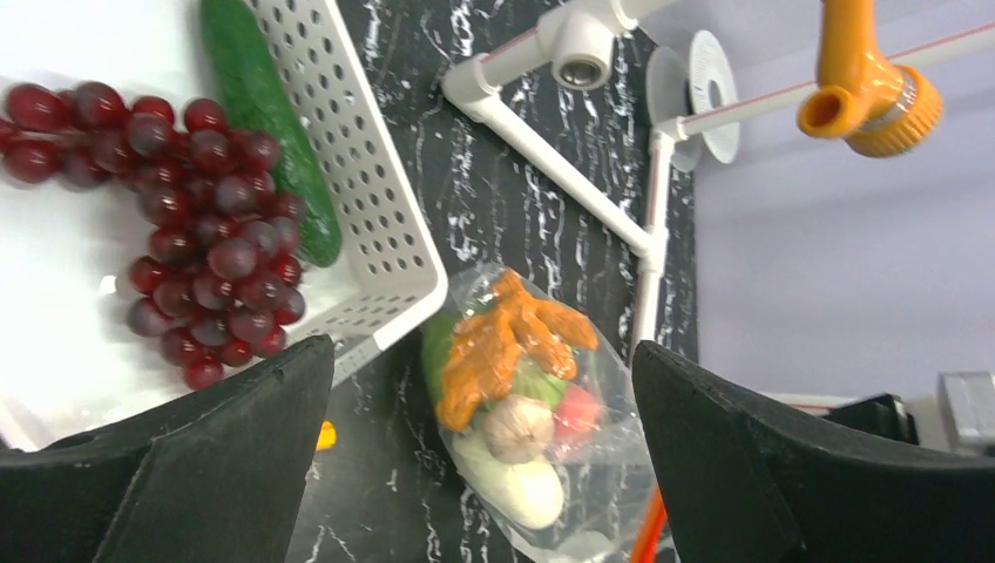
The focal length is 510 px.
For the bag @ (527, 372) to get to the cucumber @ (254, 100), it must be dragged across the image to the left.
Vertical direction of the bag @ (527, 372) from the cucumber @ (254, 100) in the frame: down
